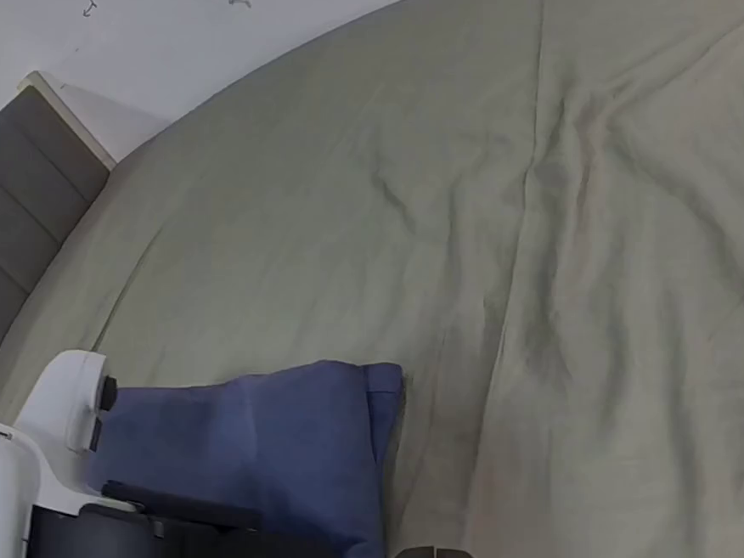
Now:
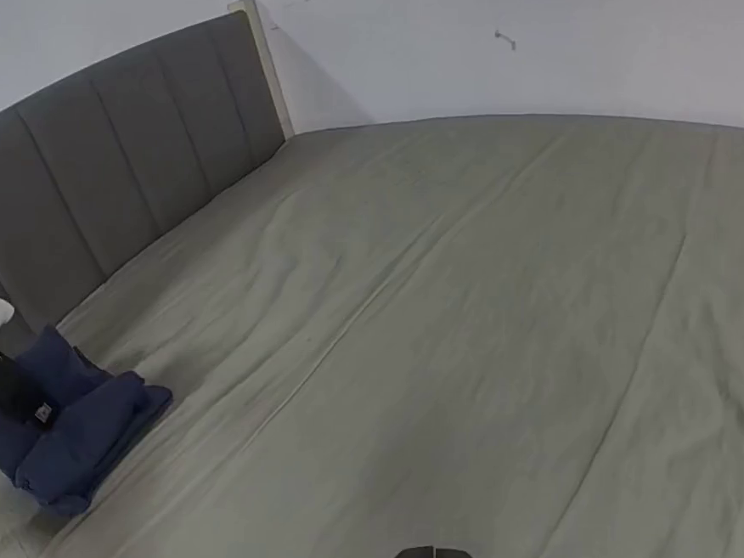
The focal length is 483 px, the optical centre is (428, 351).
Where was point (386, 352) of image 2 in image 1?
[150, 285]
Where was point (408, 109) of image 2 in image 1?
[194, 98]
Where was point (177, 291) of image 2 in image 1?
[40, 326]
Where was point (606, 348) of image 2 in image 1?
[289, 199]
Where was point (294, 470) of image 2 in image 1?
hidden
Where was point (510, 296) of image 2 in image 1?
[231, 201]
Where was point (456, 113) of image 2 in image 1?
[231, 82]
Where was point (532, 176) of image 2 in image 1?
[271, 102]
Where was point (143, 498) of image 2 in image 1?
hidden
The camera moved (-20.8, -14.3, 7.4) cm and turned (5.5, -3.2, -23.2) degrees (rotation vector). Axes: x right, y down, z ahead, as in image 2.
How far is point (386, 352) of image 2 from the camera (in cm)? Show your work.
Same point in image 1: (150, 285)
Lens distortion: too large to triangulate
Estimated depth ≈ 45.0 cm
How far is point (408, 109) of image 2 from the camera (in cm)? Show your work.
Same point in image 1: (194, 98)
Lens distortion: too large to triangulate
Estimated depth ≈ 103.9 cm
